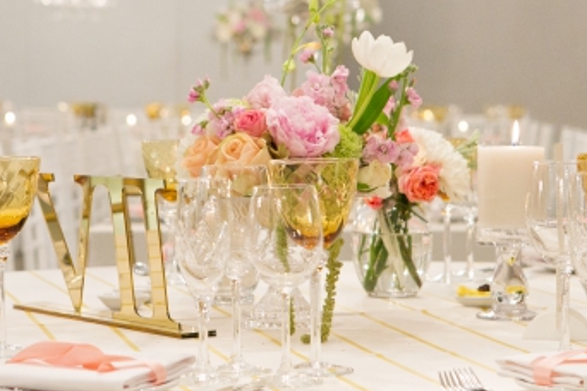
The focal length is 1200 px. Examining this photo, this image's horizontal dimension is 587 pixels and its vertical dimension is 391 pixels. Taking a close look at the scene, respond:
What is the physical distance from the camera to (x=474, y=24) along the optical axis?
10734mm

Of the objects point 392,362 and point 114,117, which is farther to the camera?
point 114,117

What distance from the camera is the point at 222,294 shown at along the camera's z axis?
6.35 ft

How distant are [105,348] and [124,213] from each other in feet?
0.88

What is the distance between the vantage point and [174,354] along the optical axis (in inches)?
60.4

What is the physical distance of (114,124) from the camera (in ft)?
23.4

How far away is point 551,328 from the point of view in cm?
167

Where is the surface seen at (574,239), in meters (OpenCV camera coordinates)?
(0.34, 0.05, 1.47)

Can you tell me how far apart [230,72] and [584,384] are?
987cm

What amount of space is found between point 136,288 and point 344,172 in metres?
0.75

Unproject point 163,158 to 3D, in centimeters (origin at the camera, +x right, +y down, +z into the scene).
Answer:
(-23, -6, 209)

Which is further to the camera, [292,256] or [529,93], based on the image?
[529,93]

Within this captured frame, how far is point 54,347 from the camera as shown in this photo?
4.48 ft

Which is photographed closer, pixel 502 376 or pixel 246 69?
pixel 502 376

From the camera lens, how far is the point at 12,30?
11283mm

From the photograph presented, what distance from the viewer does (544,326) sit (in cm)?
168

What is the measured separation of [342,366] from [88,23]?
33.4 ft

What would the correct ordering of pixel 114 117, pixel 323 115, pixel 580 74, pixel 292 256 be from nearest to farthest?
pixel 292 256 → pixel 323 115 → pixel 114 117 → pixel 580 74

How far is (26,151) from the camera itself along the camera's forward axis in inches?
125

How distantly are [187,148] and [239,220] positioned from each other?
19.3 inches

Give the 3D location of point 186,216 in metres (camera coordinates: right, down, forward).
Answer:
(-0.12, 0.02, 1.32)

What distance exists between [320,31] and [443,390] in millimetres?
648

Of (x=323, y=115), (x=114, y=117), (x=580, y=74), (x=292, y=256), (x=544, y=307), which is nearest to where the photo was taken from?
(x=292, y=256)
